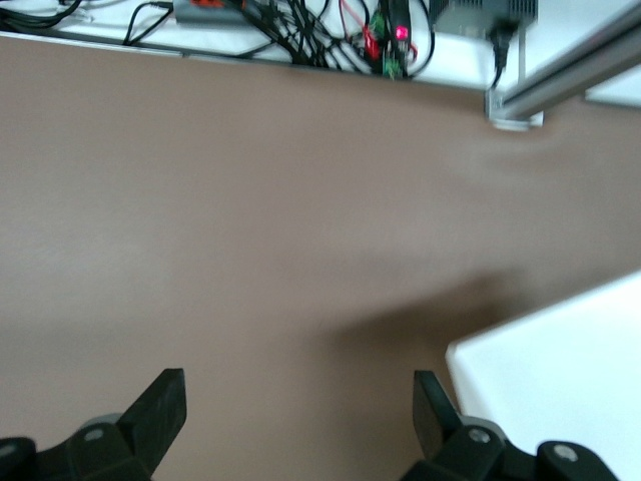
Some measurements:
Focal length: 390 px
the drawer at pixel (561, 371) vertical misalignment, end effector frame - 55 mm down
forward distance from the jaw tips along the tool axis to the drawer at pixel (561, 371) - 149 mm
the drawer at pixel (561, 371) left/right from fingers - 206 mm to the right
